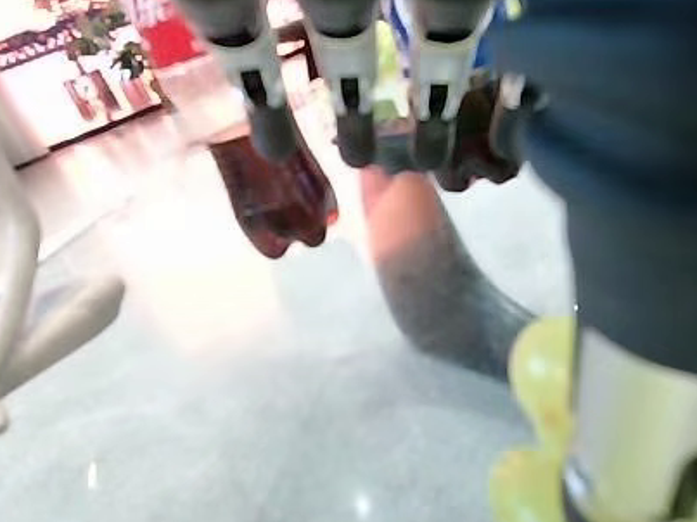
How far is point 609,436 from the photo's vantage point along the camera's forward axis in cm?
6.2

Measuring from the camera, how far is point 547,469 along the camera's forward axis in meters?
0.091

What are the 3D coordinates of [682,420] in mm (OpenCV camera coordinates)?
(37, 17, 56)

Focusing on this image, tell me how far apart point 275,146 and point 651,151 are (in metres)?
0.122

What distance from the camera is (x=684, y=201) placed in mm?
42

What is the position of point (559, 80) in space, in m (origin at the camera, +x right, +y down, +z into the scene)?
(0.020, -0.017, 0.050)

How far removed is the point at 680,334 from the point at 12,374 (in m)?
0.295

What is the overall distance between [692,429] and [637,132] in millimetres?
35

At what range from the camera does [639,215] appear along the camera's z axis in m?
0.044

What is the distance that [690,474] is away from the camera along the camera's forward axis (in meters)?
0.061

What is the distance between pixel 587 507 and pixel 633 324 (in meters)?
0.035

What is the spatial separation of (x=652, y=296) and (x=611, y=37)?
2.3cm

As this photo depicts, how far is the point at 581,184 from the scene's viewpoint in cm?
4.7

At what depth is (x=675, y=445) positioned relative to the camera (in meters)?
0.059

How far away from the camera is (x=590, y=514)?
71 mm

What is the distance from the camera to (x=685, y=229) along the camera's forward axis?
0.138 ft

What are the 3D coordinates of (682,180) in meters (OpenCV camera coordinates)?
(0.027, -0.006, 0.042)
